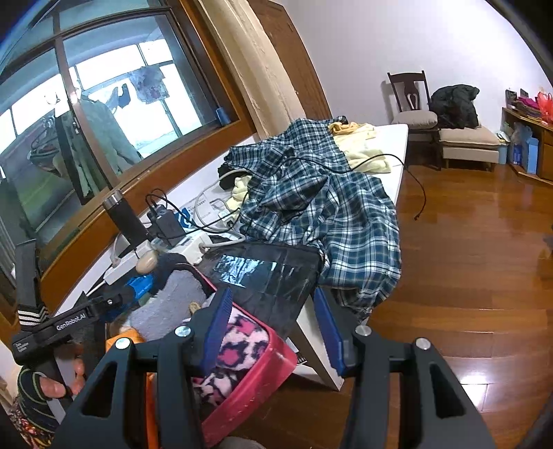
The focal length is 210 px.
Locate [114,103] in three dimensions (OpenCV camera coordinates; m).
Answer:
(-0.719, -0.607, 0.622)

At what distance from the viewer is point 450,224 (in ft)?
3.23

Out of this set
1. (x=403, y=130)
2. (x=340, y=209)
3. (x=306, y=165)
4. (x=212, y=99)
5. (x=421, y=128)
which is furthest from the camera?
(x=421, y=128)

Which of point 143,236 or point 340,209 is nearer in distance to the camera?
point 340,209

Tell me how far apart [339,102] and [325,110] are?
19.0 centimetres

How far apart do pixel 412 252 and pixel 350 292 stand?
39.09 inches

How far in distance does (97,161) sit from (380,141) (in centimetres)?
101.3

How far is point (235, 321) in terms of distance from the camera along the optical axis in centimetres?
13.1

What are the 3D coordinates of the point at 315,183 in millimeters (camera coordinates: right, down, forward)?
(72, -87, 338)

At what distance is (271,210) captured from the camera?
1.277ft

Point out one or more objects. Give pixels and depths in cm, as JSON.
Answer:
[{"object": "pink leopard-print fabric", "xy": [238, 345], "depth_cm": 12.6}, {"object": "plaid shirt", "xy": [311, 207], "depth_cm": 32.2}, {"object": "red container", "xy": [256, 387], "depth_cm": 12.7}]

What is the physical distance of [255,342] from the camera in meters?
0.13

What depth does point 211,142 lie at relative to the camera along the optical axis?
2.979 ft

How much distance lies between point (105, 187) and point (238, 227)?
0.65 m

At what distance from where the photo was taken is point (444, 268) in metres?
0.82

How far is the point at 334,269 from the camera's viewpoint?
25.6 centimetres

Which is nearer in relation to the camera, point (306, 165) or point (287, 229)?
point (287, 229)

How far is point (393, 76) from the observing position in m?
1.32
